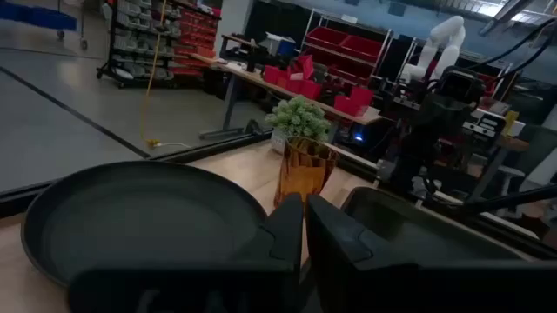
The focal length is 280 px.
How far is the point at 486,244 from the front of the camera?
53.8cm

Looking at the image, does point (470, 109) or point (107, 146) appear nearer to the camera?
point (470, 109)

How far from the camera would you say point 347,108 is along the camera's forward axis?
91.08 inches

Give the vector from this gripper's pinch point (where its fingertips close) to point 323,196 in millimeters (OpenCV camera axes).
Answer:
(75, 55, 457)

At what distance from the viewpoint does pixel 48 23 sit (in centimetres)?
388.6

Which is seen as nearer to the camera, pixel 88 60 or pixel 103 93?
pixel 103 93

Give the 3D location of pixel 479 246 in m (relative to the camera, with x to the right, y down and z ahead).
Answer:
(0.378, 0.166, 0.530)

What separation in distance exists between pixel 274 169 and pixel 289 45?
12.414 feet

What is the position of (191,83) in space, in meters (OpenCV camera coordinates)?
(-1.554, -1.303, 4.866)

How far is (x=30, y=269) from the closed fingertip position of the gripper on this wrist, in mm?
277

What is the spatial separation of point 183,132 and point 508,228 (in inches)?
117.00

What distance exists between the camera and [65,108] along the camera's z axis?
2.766 meters

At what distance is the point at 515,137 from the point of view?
1.800 metres

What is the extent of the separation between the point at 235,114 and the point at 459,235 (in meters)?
3.814

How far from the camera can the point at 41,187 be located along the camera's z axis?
33.0 cm

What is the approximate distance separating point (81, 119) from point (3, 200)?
2.932 m

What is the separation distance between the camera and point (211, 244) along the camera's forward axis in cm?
34.2

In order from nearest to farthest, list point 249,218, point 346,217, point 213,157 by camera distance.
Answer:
point 346,217, point 249,218, point 213,157

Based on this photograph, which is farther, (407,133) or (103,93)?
(103,93)

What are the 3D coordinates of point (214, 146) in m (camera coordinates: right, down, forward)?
(-0.142, -0.027, 0.605)

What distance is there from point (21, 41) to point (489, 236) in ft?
19.614

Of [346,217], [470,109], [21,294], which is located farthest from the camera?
[470,109]

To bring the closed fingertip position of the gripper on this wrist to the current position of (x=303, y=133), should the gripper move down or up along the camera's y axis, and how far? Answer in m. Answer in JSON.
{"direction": "up", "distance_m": 0.080}

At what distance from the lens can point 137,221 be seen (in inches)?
13.38

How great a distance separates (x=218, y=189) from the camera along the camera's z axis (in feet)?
1.424

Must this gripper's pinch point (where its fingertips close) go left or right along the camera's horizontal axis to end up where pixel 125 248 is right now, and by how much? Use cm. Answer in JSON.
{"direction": "left", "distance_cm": 17.5}

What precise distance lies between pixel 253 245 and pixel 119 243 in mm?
298
